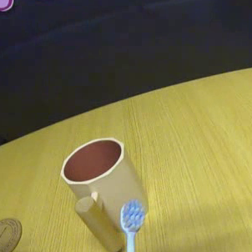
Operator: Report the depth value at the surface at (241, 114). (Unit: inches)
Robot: 17.3 inches
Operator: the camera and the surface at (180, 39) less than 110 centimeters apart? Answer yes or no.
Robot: Yes
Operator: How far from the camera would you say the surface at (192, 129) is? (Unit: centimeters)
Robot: 44.6 centimeters
